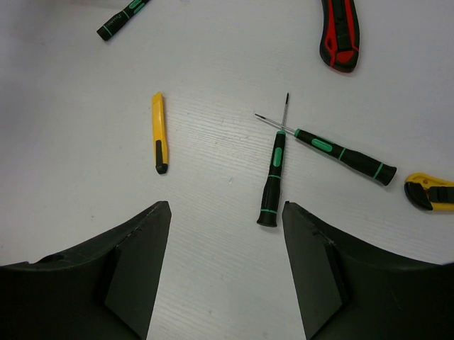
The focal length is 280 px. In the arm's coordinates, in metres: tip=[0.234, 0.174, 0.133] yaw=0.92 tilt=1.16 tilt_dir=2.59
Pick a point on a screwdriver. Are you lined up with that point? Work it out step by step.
Screwdriver: pixel (372, 168)
Spot straight below the gripper: (259, 228)
Error right in the picture ≈ 0.106 m
Error up in the picture ≈ 0.049 m
Picture right, in the arm's axes = (cos(yaw), sin(yaw)) = (cos(0.92), sin(0.92)) = (0.606, 0.796)
Picture up, in the arm's axes = (-sin(yaw), cos(yaw)) = (-0.796, 0.606)
Move = error right × picture right + error up × picture up = 0.106 × (0.606, 0.796) + 0.049 × (-0.796, 0.606) = (0.025, 0.114) m
Goal = tip + move = (0.234, 0.174) + (0.025, 0.114) = (0.259, 0.288) m
Length of the move = √(0.025² + 0.114²) = 0.117 m
Lined up (within 0.02 m)? 0.117 ≥ 0.02, so no
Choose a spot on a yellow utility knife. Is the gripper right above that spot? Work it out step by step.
Yellow utility knife: pixel (159, 141)
Spot straight below the gripper: (259, 228)
Error right in the picture ≈ -0.109 m
Error up in the picture ≈ 0.100 m
Picture right, in the arm's axes = (cos(yaw), sin(yaw)) = (cos(0.92), sin(0.92)) = (0.606, 0.796)
Picture up, in the arm's axes = (-sin(yaw), cos(yaw)) = (-0.796, 0.606)
Move = error right × picture right + error up × picture up = -0.109 × (0.606, 0.796) + 0.100 × (-0.796, 0.606) = (-0.146, -0.026) m
Goal = tip + move = (0.234, 0.174) + (-0.146, -0.026) = (0.088, 0.148) m
Length of the move = √((-0.146)² + (-0.026)²) = 0.148 m
Lined up (within 0.02 m)? 0.148 ≥ 0.02, so no
